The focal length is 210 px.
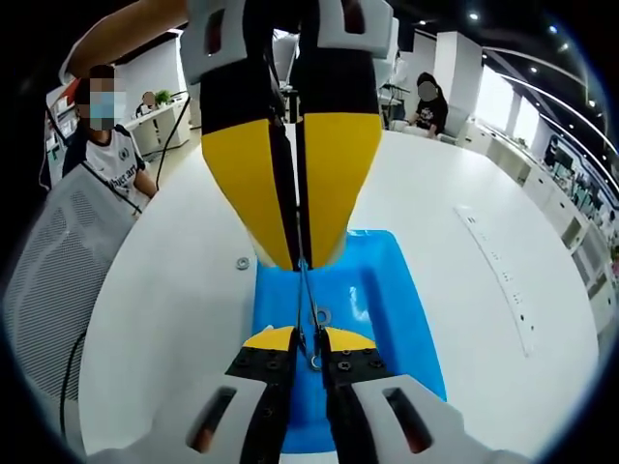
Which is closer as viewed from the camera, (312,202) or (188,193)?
(312,202)

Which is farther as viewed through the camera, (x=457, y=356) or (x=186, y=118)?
(x=186, y=118)

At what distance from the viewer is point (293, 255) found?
0.218 feet

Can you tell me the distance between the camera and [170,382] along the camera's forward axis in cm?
11.5

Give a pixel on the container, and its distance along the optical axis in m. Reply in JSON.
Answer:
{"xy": [386, 290], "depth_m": 0.180}

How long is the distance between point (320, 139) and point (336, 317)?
0.16 metres

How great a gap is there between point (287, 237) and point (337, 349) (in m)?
0.06

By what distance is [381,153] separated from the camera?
1.495 feet

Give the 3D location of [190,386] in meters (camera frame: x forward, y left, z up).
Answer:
(0.118, 0.106, -0.131)

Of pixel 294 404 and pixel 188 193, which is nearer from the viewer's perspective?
pixel 294 404

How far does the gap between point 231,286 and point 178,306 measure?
0.07 metres

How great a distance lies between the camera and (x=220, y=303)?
18.1 cm

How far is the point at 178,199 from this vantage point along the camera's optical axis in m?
0.30

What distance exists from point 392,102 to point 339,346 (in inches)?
89.49

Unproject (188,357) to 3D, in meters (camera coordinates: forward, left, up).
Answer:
(0.137, 0.113, -0.110)

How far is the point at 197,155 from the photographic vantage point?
0.44m

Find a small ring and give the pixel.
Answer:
[315,362]

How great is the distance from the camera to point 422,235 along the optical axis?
0.26 metres

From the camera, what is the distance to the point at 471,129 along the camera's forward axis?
2.07m
